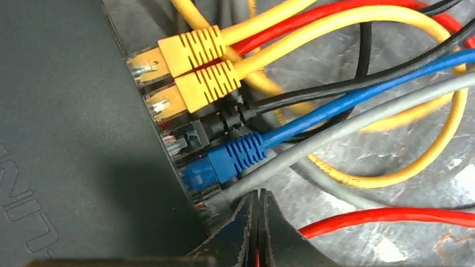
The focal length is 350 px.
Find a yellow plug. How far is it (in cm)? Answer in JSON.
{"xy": [179, 54], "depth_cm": 12.4}
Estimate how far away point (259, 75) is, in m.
0.145
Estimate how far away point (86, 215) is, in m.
0.123
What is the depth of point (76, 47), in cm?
11.5
